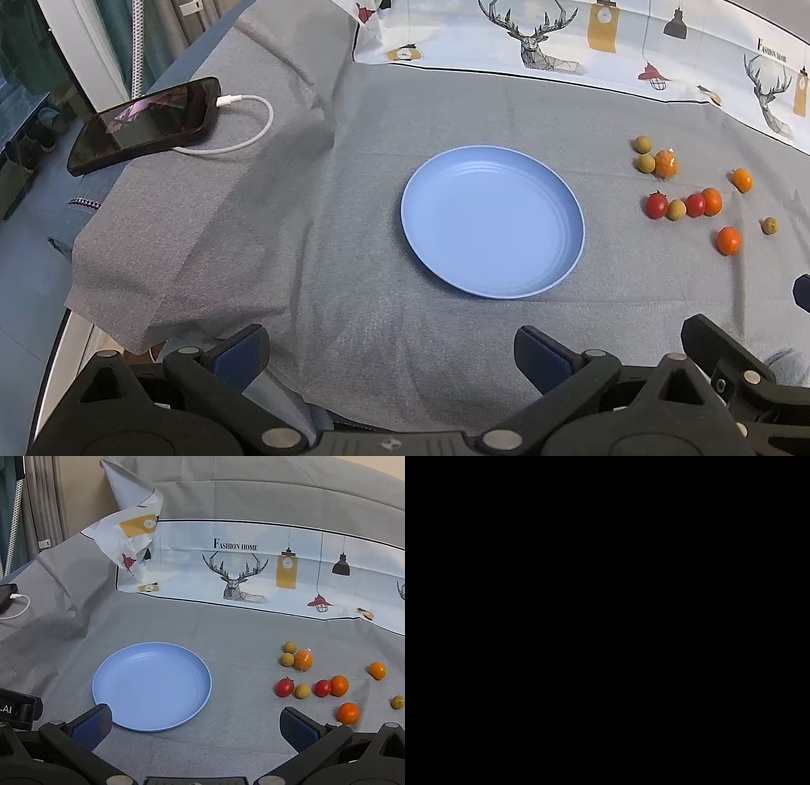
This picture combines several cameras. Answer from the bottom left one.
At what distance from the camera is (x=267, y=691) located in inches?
16.72

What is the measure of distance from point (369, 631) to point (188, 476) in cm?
64.9

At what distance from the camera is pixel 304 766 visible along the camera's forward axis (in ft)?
0.20

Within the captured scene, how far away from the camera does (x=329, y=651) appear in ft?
1.67

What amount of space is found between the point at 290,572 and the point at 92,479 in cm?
85.3

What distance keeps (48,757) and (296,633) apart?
0.56m

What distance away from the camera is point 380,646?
516 mm

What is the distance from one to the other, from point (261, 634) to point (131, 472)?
0.61 meters

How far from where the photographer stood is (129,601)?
65.9 cm

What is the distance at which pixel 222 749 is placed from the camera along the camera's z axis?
1.074ft

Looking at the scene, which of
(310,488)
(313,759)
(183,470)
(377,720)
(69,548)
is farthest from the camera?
(183,470)

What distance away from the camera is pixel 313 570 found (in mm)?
694

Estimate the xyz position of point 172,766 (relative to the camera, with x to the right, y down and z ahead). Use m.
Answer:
(-0.039, 0.193, 0.304)

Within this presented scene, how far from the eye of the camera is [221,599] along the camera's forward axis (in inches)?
26.74

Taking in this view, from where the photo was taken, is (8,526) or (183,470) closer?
(183,470)

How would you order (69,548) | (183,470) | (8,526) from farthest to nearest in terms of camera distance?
1. (8,526)
2. (183,470)
3. (69,548)

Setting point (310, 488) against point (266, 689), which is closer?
point (266, 689)

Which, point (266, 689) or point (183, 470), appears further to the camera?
point (183, 470)

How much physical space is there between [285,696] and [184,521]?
21.89 inches

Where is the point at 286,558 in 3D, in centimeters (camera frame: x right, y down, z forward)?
(24.2, -18.2, 70.4)

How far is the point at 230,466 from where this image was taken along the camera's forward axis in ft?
2.11

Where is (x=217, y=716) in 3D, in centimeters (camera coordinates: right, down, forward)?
(2.4, 14.7, 37.9)

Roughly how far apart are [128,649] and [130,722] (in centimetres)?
15.2
